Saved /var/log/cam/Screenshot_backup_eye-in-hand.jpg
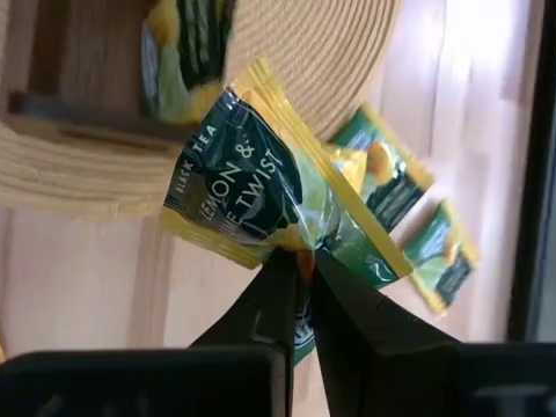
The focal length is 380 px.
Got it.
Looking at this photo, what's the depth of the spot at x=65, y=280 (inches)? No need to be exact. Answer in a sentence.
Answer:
Measured from the camera, the spot at x=65, y=280 is 7 inches away.
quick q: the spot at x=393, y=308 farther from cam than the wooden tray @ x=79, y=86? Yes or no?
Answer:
no
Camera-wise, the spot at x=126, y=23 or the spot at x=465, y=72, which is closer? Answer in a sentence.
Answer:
Comparing how far the spot at x=126, y=23 and the spot at x=465, y=72 are from the camera, the nearer is the spot at x=126, y=23.
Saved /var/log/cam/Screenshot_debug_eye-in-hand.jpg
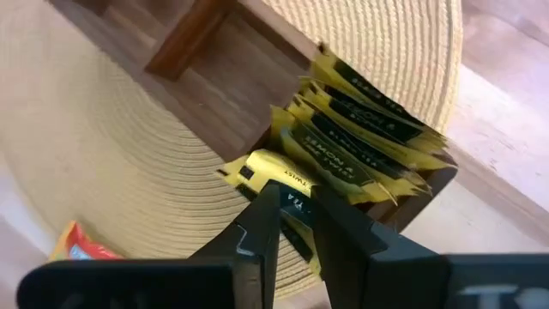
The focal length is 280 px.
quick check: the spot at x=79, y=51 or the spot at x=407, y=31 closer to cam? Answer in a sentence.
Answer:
Weighing the spot at x=79, y=51 against the spot at x=407, y=31 for camera distance, the nearer is the spot at x=407, y=31.
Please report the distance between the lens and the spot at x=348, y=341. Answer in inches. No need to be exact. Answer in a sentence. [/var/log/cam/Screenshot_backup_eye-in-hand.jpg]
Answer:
In camera coordinates, the spot at x=348, y=341 has a depth of 3 inches.
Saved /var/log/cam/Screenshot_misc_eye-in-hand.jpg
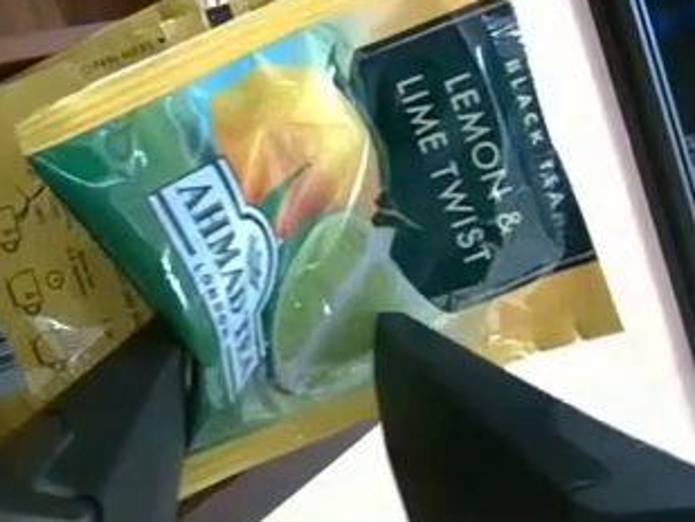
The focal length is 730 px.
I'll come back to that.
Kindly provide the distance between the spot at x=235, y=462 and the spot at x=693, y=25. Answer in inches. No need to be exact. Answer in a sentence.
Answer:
The estimated distance from the spot at x=693, y=25 to the spot at x=235, y=462 is 106 inches.
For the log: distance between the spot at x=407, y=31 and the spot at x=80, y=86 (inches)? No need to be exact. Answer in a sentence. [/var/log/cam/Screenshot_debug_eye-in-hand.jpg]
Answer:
The vector from the spot at x=407, y=31 to the spot at x=80, y=86 has a length of 10 inches.
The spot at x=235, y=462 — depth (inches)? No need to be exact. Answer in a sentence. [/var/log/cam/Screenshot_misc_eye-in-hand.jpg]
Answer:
Relative to the camera, the spot at x=235, y=462 sits at a depth of 4 inches.
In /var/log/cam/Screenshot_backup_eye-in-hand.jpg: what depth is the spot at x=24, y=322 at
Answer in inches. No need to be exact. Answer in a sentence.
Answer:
Looking through the camera, the spot at x=24, y=322 is about 7 inches away.
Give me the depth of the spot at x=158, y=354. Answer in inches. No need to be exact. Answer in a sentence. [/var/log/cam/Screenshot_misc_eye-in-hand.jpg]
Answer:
The spot at x=158, y=354 has a depth from the camera of 3 inches.
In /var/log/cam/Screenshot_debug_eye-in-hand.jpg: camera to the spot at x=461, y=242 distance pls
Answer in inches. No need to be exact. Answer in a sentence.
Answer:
Looking through the camera, the spot at x=461, y=242 is about 7 inches away.
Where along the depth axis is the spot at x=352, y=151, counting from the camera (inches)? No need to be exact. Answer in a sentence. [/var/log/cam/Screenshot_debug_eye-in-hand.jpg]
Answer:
By my estimate, the spot at x=352, y=151 is 5 inches from the camera.
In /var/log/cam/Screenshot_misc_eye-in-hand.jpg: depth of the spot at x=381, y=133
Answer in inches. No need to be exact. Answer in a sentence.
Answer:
From the lens, the spot at x=381, y=133 is about 4 inches away.
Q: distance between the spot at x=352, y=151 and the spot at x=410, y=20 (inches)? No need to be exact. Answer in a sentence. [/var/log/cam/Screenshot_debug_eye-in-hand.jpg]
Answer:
Measured point to point, the spot at x=352, y=151 and the spot at x=410, y=20 are 5 inches apart.
